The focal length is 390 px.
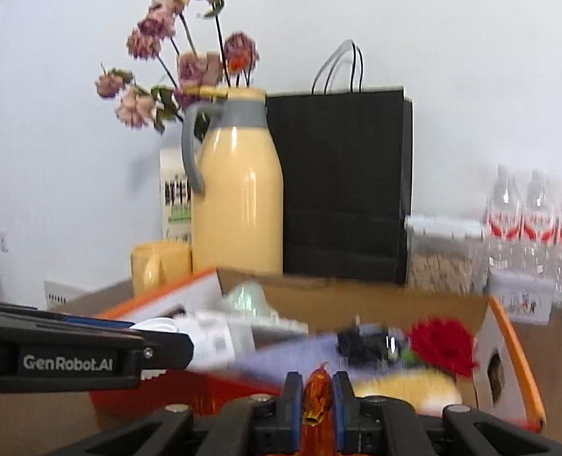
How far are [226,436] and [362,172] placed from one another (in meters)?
0.548

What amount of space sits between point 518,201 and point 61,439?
2.246ft

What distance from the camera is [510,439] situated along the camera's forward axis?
0.205ft

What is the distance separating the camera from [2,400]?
0.891ft

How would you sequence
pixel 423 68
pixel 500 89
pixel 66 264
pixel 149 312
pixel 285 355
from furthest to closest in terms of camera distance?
pixel 66 264, pixel 423 68, pixel 500 89, pixel 149 312, pixel 285 355

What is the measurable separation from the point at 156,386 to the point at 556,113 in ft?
2.297

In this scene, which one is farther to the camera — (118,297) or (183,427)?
(118,297)

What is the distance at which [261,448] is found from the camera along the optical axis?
82 mm

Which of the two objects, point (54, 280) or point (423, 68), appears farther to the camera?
point (54, 280)

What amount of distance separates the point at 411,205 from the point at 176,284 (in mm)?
401

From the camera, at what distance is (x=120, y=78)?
70.5cm

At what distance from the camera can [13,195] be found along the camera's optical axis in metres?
1.305

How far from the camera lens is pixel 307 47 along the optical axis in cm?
71.4

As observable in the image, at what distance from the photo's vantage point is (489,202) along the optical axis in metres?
0.585

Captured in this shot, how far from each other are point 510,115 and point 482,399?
1.664 ft

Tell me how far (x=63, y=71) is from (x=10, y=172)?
1.744 feet

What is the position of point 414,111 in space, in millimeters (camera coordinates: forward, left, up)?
(641, -231, 217)

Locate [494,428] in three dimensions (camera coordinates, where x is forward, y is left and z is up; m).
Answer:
(0.067, -0.047, -0.043)

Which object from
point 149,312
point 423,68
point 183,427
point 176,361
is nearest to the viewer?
point 183,427

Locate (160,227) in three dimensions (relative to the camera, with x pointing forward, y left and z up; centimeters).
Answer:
(93.6, 30.0, 0.8)

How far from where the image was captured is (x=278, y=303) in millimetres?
447

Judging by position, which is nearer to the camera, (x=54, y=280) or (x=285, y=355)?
(x=285, y=355)

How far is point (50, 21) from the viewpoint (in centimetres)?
111.5
